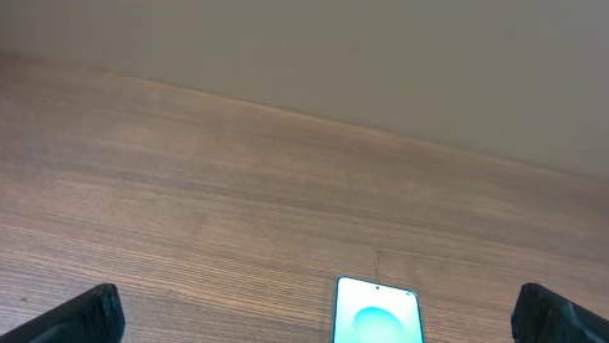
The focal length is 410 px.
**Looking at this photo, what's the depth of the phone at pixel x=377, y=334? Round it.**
29cm

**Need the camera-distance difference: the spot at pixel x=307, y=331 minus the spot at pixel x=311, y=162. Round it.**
-21cm

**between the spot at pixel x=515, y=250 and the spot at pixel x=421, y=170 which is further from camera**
the spot at pixel x=421, y=170

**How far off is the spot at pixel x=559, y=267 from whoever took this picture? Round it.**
42cm

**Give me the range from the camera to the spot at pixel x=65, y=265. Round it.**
30cm

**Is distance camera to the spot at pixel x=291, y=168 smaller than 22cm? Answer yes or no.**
no

